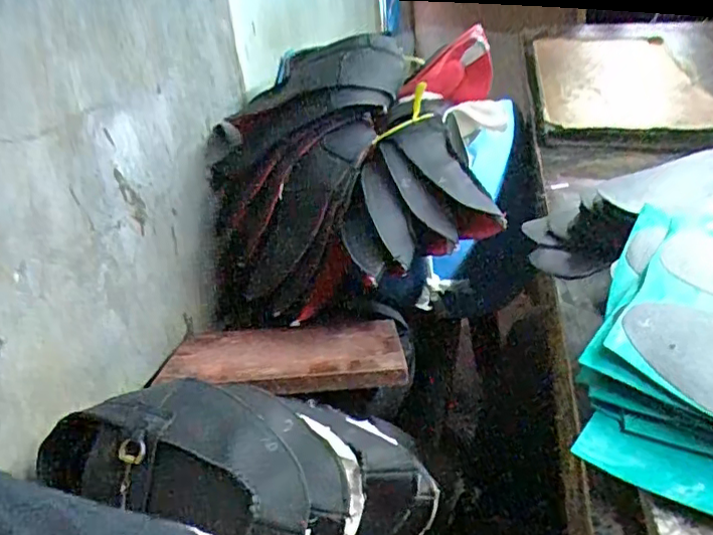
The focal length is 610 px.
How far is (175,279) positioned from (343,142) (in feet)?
0.935

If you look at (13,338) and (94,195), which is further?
(94,195)

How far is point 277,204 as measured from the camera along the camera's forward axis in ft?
2.526

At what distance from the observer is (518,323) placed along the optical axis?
0.933m

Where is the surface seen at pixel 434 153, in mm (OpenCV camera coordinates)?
(102, -149, 794)

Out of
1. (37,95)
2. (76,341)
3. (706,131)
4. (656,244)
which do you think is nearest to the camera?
(656,244)

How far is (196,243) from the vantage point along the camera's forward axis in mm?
819

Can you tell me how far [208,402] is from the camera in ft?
1.668

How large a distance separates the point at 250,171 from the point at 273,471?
1.561ft

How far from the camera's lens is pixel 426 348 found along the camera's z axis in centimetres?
93.6

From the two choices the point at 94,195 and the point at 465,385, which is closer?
the point at 94,195

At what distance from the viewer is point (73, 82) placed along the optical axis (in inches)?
25.66

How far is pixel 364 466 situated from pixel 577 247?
12.16 inches

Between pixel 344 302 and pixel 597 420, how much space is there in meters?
0.447

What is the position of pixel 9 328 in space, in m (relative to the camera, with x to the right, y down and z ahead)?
(-0.309, 0.054, 0.542)

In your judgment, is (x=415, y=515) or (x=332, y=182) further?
(x=332, y=182)

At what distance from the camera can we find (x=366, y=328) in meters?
0.799

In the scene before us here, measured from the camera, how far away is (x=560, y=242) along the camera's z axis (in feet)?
2.081

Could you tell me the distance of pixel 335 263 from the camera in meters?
0.766

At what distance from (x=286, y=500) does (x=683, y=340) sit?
11.57 inches

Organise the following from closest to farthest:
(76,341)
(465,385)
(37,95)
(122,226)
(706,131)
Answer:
1. (37,95)
2. (76,341)
3. (122,226)
4. (706,131)
5. (465,385)

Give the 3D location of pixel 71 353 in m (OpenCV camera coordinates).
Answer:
(-0.289, 0.087, 0.618)

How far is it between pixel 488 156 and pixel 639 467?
62.9cm
